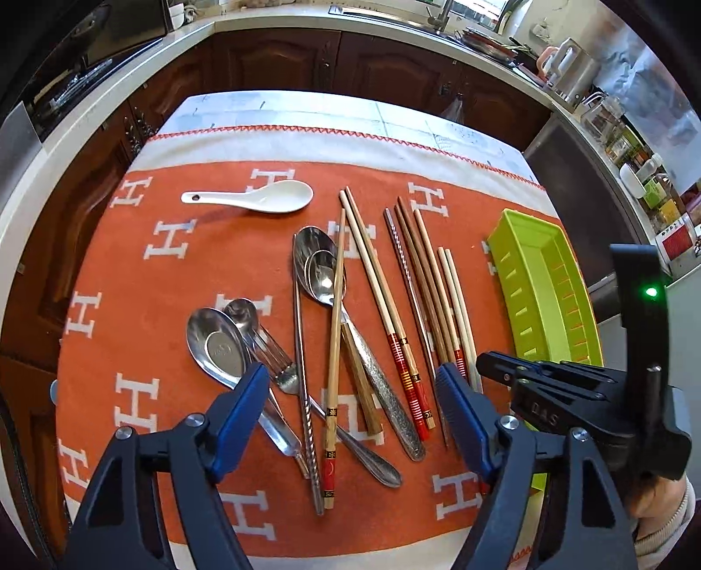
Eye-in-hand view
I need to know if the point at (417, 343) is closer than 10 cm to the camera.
No
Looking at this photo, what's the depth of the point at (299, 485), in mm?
Approximately 157 mm.
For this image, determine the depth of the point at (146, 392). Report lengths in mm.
Roughly 156 mm from the viewpoint.
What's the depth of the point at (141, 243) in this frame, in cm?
Depth: 20.0 cm.
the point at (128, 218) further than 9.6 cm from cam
Yes
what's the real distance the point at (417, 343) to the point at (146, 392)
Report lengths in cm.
About 22.6 cm apart.
